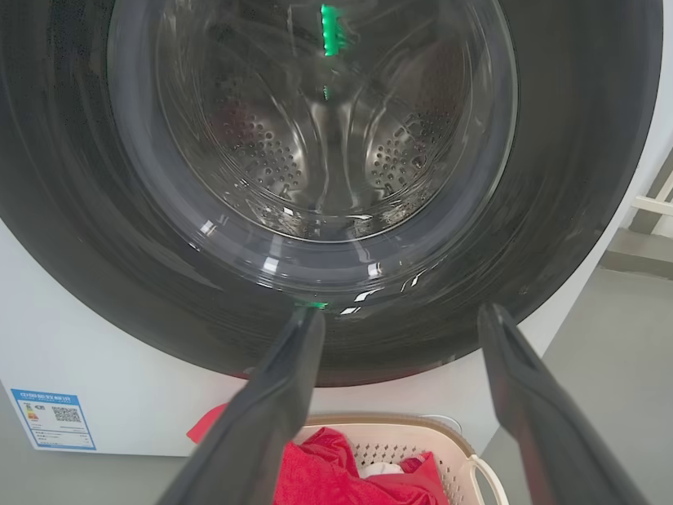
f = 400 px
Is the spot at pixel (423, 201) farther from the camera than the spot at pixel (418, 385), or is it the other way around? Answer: spot at pixel (418, 385)
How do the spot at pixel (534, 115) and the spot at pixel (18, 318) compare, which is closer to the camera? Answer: spot at pixel (534, 115)
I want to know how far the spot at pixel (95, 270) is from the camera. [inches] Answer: 13.5
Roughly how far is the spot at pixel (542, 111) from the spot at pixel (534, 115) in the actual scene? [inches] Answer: 0.2
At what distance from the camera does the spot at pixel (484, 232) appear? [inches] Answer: 13.0
